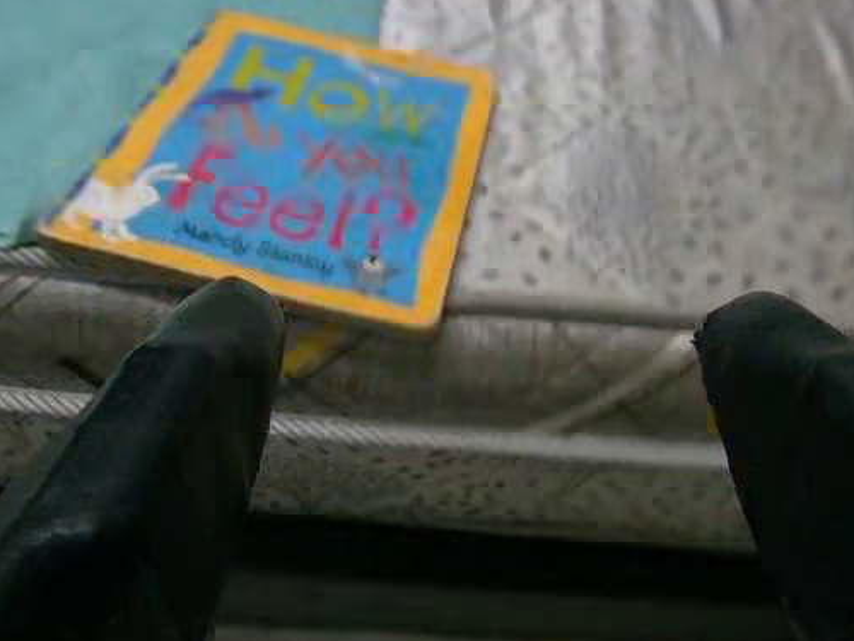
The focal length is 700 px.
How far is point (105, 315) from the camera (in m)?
0.309
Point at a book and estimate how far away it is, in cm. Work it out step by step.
Location: (289, 159)
Endpoints: (130, 124), (467, 207)
Size in the image = √((467 - 130)² + (207 - 124)²) = 347 px
Real size ≈ 17.1 cm
Distance = focal length × real size / size in the image = 700 × 17.1 / 347 = 34.5 cm
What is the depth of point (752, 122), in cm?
40.4
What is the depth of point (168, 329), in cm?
7.8
